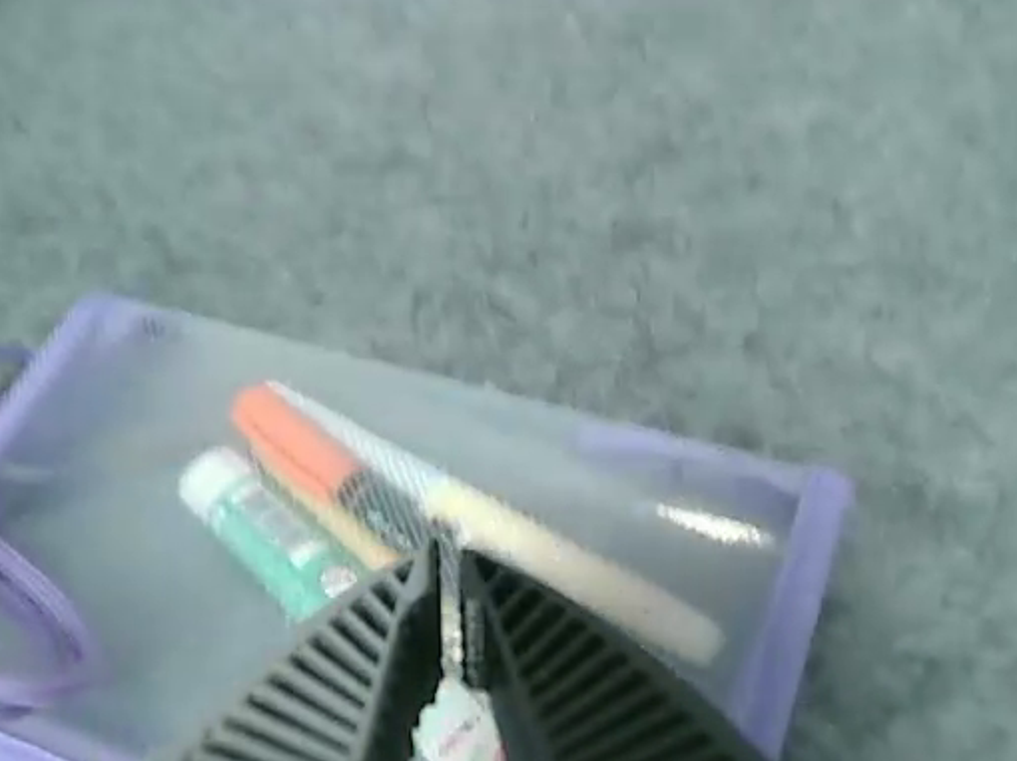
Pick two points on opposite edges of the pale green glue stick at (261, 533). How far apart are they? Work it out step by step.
Physical size ≈ 1.9 cm
Endpoints: (237, 558), (289, 506)
Size in pixels = √((289 - 237)² + (558 - 506)²) = 74 px
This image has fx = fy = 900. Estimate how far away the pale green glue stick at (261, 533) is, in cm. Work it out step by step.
Depth = focal length · physical size / size in pixels = 900 · 1.9 / 74 = 23.1 cm
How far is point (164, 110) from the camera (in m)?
0.34
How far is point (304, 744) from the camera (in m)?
0.09
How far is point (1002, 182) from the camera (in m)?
0.31
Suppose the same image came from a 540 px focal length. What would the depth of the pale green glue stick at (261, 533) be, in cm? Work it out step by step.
Depth = focal length · physical size / size in pixels = 540 · 1.9 / 74 = 13.9 cm
